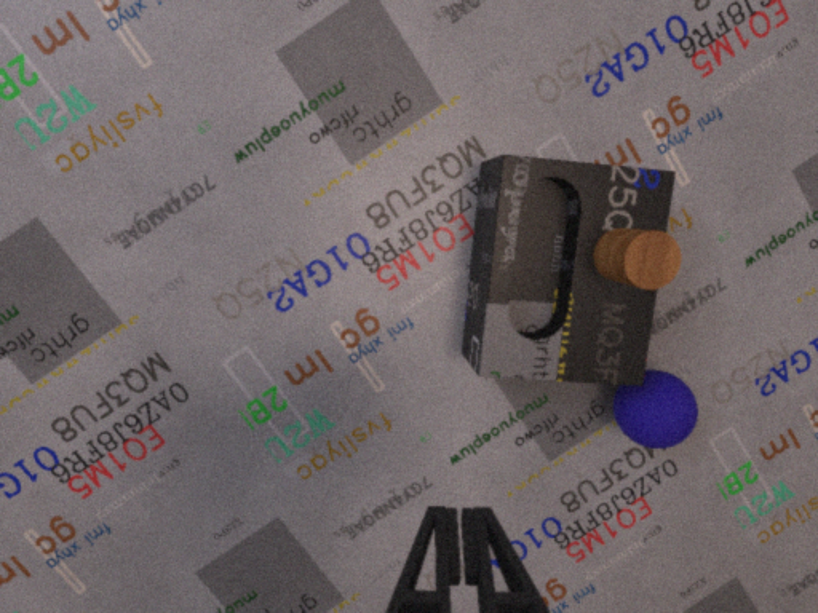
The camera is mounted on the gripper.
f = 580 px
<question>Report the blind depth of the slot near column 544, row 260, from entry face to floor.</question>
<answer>0.016 meters.</answer>
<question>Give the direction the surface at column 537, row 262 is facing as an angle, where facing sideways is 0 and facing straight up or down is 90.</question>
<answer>90°.</answer>
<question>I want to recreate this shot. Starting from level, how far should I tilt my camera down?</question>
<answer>79°.</answer>
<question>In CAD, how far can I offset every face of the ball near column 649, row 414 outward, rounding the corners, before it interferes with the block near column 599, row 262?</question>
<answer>0.008 meters.</answer>
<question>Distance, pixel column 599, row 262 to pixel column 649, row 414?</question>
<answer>0.084 meters.</answer>
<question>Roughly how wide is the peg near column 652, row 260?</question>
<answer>0.023 meters.</answer>
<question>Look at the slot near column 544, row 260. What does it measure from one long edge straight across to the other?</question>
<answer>0.027 meters.</answer>
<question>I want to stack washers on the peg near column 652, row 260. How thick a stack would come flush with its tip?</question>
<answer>0.029 meters.</answer>
